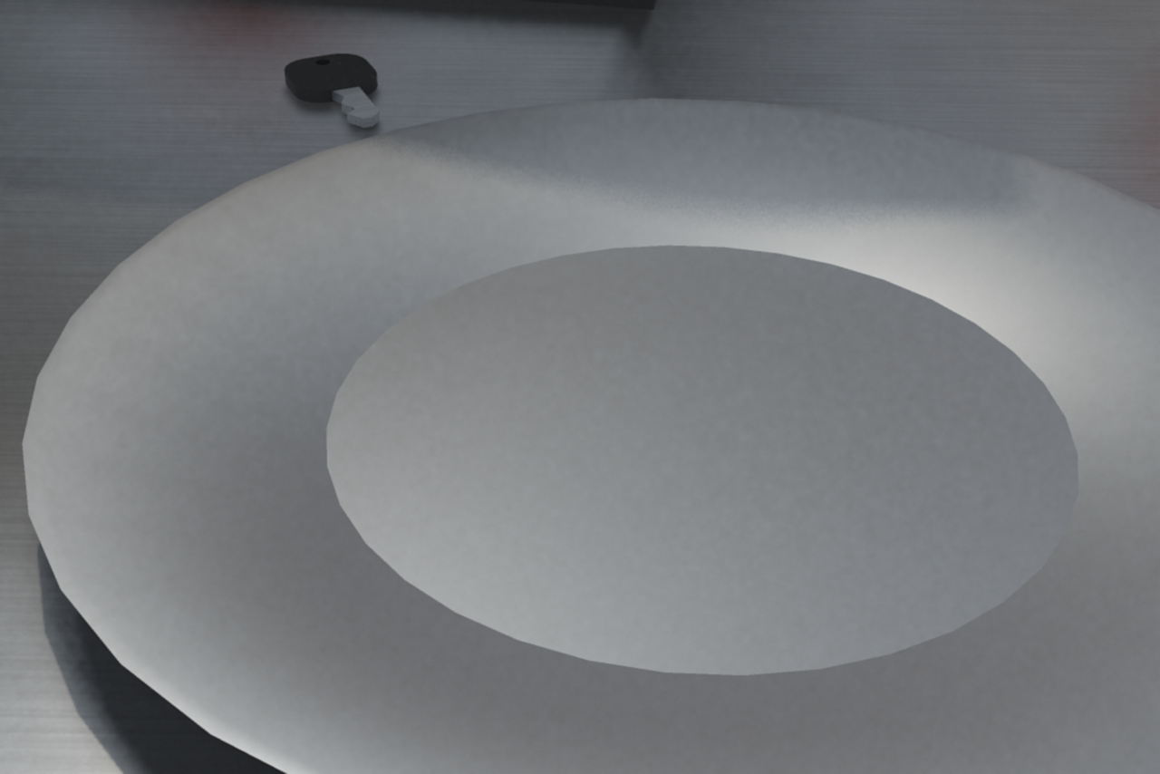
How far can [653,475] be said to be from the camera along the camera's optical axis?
0.327 metres

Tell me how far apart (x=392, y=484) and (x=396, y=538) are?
0.053 feet

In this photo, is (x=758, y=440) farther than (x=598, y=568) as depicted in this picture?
Yes

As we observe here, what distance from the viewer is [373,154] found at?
412mm

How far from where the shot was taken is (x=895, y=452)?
0.334m

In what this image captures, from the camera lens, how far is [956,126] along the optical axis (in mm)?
465

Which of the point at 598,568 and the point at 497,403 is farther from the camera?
the point at 497,403

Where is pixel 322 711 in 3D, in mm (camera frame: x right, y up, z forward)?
(-37, -47, 260)

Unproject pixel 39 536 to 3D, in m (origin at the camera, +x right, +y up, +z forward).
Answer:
(-0.088, -0.024, 0.290)

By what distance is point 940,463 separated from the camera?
1.087 ft

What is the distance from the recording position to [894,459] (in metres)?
0.332

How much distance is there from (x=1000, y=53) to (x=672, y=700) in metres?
0.292

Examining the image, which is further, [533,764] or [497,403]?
[497,403]

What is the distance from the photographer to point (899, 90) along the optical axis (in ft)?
1.589

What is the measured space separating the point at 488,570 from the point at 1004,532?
0.091 metres

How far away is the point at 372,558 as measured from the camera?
0.305 m

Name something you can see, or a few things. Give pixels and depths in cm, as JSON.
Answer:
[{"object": "key", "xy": [336, 84], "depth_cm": 47.5}]

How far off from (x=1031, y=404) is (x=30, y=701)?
19.2 centimetres
